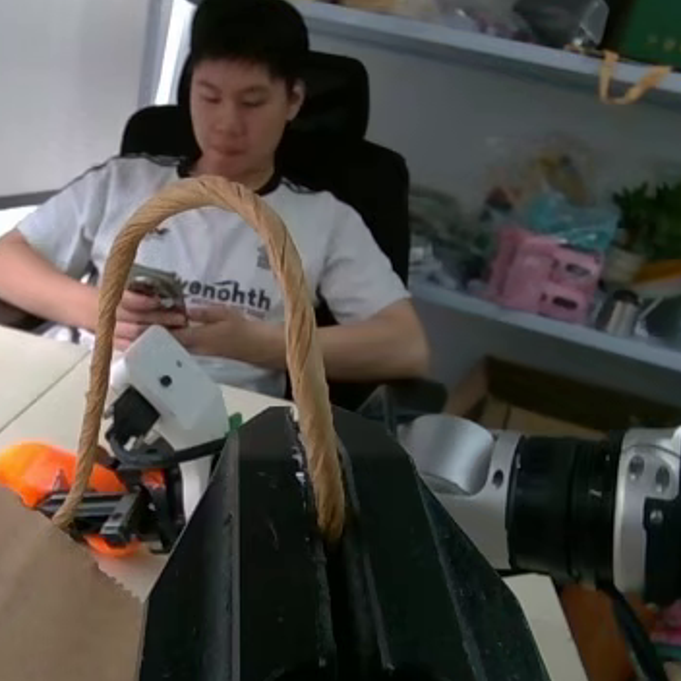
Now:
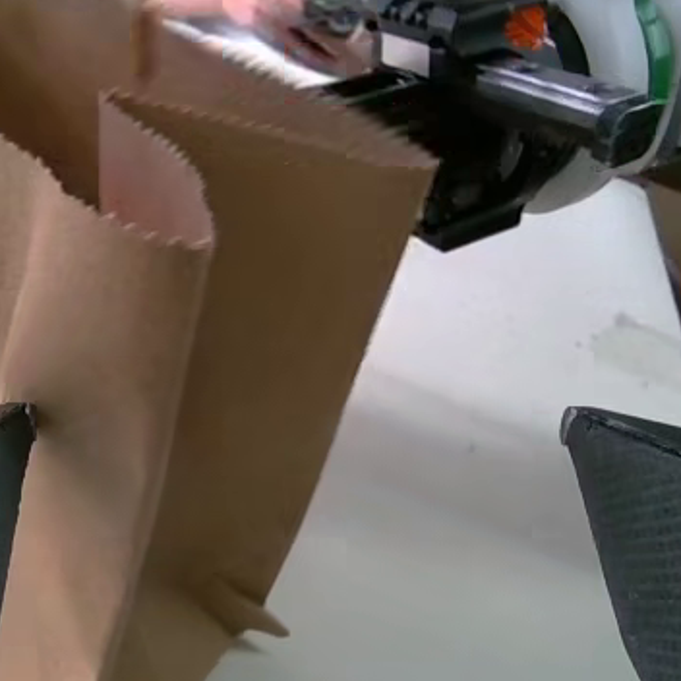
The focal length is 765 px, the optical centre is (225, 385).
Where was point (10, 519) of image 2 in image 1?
on the gripper
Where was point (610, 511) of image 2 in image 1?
on the gripper
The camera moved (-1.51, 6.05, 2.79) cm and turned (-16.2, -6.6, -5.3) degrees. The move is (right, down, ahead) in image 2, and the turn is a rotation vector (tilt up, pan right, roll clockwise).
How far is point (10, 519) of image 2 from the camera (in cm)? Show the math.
In image 1: it moves with the camera, so can't triangulate
Depth ~ 8.7 cm
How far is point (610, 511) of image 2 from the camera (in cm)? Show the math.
In image 1: it moves with the camera, so can't triangulate
Depth ~ 9.2 cm
